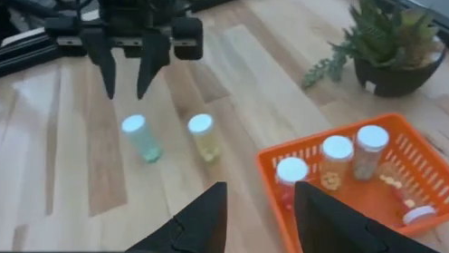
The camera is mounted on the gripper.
Input: Hit the potted plant sideways toward the nearest side edge of the frame. Which way is that, left or right?
Output: right
Input: In standard image coordinates, where y grows downward, which of the potted plant or the white cap at (x=372, y=137) has the larger y value?
Output: the white cap
Input: Rejecting the object shown lower in the frame, which of the potted plant or the white cap at (x=372, y=137) would be chosen?
Output: the potted plant
